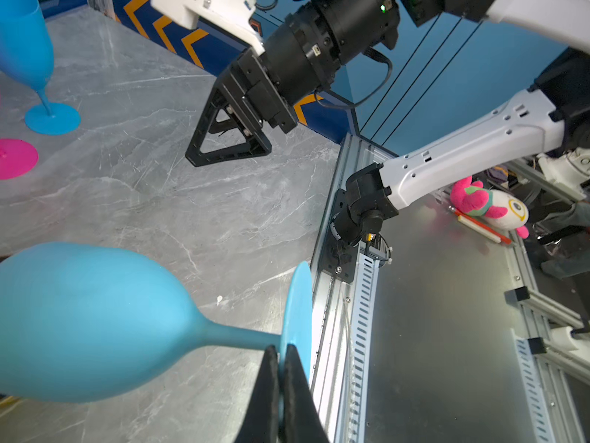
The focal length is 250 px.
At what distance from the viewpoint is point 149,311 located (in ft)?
0.326

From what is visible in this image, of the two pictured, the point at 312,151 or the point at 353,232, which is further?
the point at 312,151

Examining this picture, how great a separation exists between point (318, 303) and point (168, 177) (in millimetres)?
337

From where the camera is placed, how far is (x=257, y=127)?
200mm

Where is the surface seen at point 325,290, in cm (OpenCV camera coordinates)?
(5.3, 11.4, 44.6)

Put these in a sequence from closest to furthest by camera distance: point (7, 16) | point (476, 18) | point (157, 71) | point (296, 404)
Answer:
1. point (296, 404)
2. point (476, 18)
3. point (7, 16)
4. point (157, 71)

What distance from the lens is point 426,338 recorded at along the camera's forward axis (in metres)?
0.475

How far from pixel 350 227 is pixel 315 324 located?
0.170 meters

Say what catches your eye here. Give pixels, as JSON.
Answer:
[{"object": "light blue wine glass", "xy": [70, 322]}]

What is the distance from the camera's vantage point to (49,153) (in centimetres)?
37.5

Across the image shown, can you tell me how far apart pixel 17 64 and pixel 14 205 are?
176 millimetres

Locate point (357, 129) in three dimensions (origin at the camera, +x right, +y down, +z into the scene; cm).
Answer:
(17.0, -23.8, 69.4)

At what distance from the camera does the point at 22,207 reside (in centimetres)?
32.7

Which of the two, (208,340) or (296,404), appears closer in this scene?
(296,404)

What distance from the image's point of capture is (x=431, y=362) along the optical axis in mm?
456

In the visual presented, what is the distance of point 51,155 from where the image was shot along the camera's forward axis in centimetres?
37.4

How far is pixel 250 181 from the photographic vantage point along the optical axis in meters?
0.498

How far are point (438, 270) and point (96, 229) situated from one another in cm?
65.6
